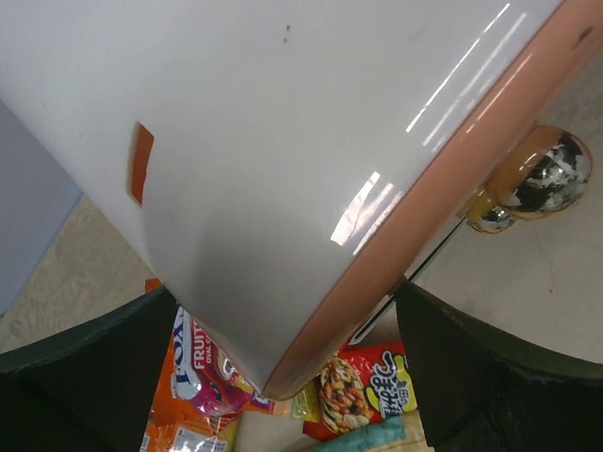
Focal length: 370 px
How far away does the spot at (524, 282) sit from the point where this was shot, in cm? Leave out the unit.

27.3

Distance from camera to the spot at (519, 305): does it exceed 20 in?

Nope.

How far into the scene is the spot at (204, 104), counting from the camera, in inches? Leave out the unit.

3.5

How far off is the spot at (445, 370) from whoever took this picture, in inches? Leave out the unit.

3.9

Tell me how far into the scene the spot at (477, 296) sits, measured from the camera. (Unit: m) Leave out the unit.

0.284

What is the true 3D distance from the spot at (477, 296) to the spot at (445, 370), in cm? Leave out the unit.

20.8

